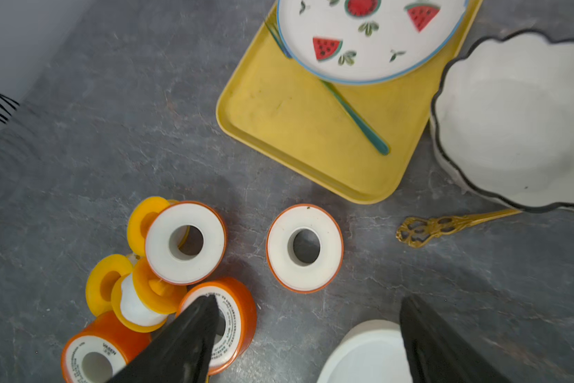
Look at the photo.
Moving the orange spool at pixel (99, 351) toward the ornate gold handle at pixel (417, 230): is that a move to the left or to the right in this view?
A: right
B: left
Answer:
A: right
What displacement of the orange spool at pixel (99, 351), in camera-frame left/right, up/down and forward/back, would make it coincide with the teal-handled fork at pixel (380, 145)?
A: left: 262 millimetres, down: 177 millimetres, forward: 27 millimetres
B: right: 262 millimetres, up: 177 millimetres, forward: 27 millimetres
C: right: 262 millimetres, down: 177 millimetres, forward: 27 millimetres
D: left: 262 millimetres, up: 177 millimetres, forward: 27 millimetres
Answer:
B: right: 262 millimetres, up: 177 millimetres, forward: 27 millimetres
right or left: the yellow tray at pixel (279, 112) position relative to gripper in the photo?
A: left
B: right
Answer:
A: left
